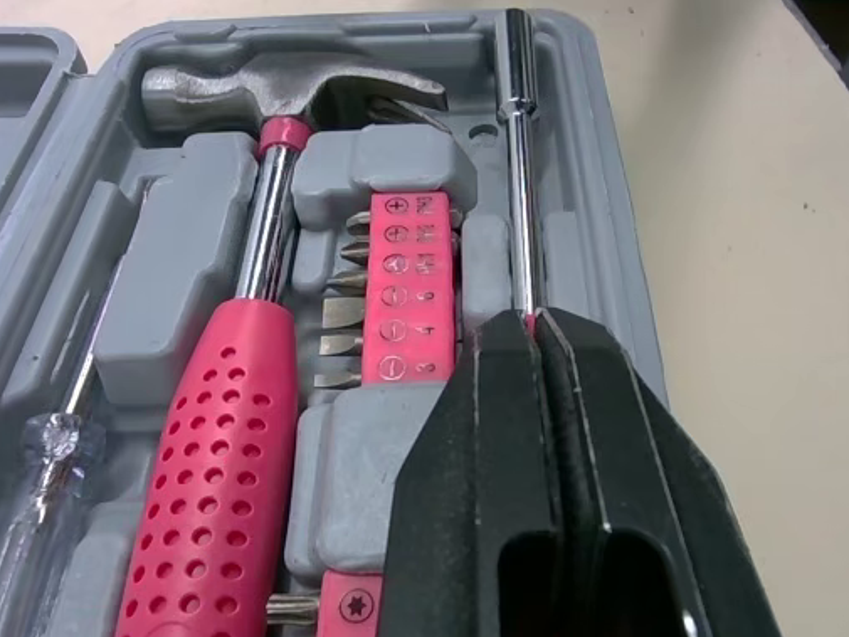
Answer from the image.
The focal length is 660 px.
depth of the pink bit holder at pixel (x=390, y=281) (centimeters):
11.5
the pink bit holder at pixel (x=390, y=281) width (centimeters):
1.5
